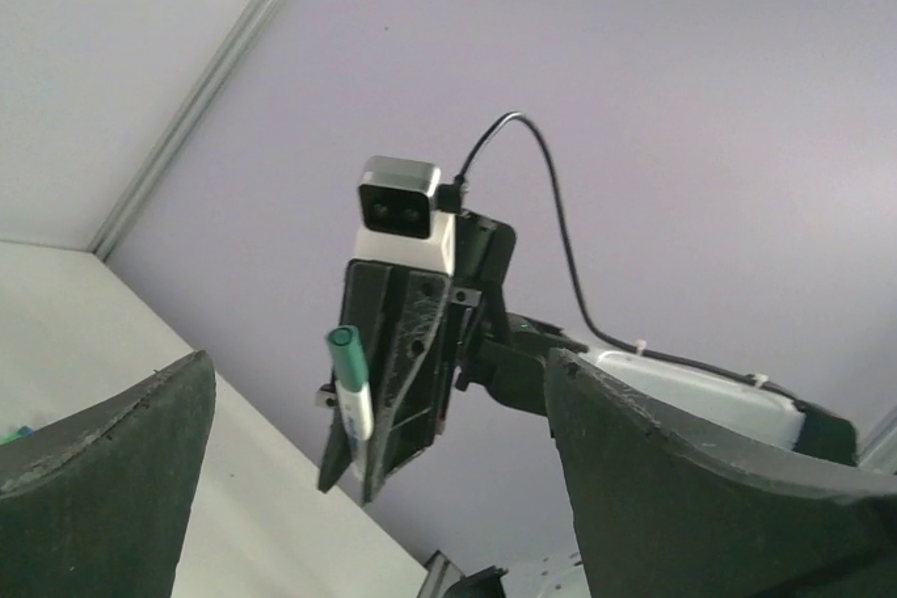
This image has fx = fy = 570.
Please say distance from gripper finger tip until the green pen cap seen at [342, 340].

Roughly 7.2 cm

